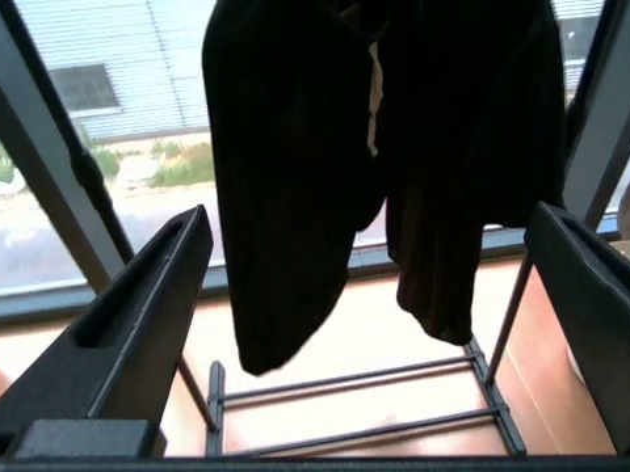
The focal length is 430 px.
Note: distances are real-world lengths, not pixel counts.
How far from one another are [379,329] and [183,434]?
2.078ft

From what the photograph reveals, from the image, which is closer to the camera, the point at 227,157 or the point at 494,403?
the point at 227,157

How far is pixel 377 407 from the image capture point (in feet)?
3.78

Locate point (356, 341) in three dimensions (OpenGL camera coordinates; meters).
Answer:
(0.130, -0.328, -1.309)

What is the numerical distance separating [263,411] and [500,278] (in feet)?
2.97

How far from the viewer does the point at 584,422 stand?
3.505 feet

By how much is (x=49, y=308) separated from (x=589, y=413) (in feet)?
5.37

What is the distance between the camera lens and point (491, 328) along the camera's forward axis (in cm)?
130.8

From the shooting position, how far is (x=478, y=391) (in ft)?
3.80

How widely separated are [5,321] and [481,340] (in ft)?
4.93

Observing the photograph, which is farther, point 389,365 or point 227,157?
point 389,365

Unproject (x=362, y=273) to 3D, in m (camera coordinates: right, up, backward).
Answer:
(0.168, -0.130, -1.467)

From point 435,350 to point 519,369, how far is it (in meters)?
0.25

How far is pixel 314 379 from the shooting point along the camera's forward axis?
1230 millimetres

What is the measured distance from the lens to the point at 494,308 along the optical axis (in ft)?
4.46

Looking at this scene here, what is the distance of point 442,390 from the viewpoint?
1.17 metres

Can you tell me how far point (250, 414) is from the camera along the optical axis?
3.824ft

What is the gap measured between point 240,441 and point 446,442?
1.744ft

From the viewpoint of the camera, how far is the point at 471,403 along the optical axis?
1135 mm

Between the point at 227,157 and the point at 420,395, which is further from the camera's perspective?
the point at 420,395

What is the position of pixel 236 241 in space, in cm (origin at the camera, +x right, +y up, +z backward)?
(-5.1, -0.4, -28.5)
